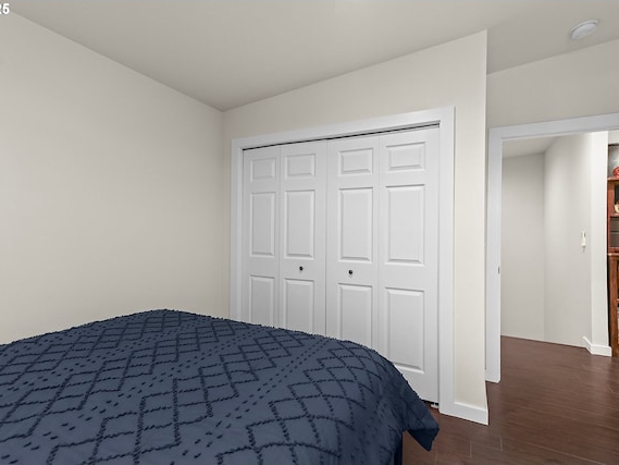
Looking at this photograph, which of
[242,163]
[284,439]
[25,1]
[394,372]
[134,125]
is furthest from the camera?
[242,163]

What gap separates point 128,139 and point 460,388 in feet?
10.1

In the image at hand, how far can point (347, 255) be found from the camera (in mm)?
2811

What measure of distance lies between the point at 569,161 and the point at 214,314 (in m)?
4.75

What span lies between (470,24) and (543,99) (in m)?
1.07

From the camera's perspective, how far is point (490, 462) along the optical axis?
5.99 ft

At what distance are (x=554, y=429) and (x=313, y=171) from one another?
2.51 meters

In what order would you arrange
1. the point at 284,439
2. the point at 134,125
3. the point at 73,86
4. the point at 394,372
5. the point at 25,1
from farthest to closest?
the point at 134,125
the point at 73,86
the point at 25,1
the point at 394,372
the point at 284,439

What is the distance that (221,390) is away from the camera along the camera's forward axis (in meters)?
1.14

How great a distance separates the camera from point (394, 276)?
2595mm

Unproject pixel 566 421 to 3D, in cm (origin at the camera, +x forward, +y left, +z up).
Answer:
(222, -171, -126)

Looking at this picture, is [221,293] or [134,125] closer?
[134,125]

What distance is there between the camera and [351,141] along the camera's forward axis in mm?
2788

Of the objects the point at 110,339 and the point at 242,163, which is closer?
the point at 110,339

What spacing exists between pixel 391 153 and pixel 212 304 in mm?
2279

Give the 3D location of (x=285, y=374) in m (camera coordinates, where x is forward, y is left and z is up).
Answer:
(1.26, 0.09, -0.54)

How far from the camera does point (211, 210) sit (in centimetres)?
342

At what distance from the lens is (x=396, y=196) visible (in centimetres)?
258

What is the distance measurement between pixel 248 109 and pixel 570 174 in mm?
4083

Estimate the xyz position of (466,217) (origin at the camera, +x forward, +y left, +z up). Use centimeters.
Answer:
(230, -108, 11)

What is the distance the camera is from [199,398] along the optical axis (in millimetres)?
1081

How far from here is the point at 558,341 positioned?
4331mm
